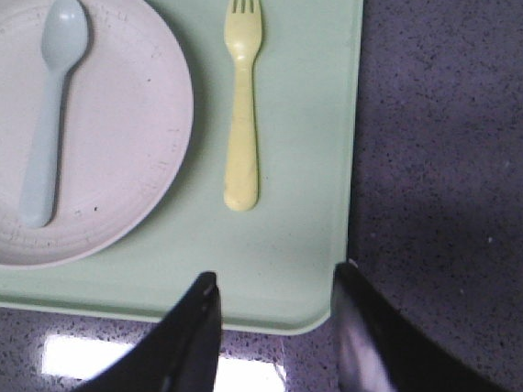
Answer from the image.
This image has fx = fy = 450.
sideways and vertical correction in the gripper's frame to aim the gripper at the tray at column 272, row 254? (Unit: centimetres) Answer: Left by 0.4 cm and down by 7.6 cm.
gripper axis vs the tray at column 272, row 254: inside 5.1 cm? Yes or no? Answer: No.
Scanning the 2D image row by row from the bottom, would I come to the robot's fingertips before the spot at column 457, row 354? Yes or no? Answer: No.
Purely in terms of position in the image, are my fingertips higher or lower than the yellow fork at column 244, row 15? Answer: Lower.
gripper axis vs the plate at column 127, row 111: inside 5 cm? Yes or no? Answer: No.
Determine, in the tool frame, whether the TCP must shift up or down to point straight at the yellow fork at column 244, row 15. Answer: Up.
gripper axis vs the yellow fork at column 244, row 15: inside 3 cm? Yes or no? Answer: No.
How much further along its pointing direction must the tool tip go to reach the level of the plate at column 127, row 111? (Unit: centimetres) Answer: 20.8 cm.
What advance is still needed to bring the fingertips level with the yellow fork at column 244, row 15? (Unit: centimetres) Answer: 23.6 cm.
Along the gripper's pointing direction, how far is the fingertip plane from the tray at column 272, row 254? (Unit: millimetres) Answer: 156 mm.
